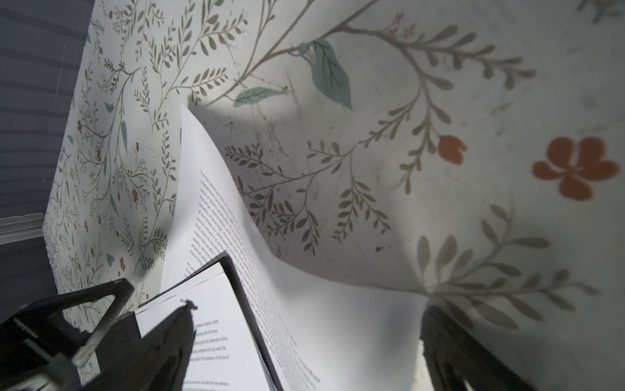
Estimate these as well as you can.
Of the point at (340, 155) and the point at (95, 139), is the latter farther from the camera?
a. No
b. Yes
b
From the camera, how far is the point at (433, 211)?
a. 9.3in
b. 14.9in
c. 3.6in
d. 5.8in
c
Estimate how far from the lens the point at (124, 213) is.
a. 17.7in
b. 10.6in
b
How far is the point at (98, 98) from me, looking through this camera?
a. 15.7in
b. 34.4in
c. 23.2in
d. 10.6in
d
How far into the scene is the point at (402, 16), counting from the camera?
a. 3.4in
b. 14.0in
c. 6.9in
d. 28.4in
a
Tell me the distance from the viewpoint to the point at (526, 278).
a. 12.4in
b. 24.9in
c. 6.2in
d. 3.1in
d
Give an estimate of the distance between the point at (340, 155) and the point at (526, 278).
a. 4.6in
b. 7.0in
c. 3.1in
d. 2.0in
c
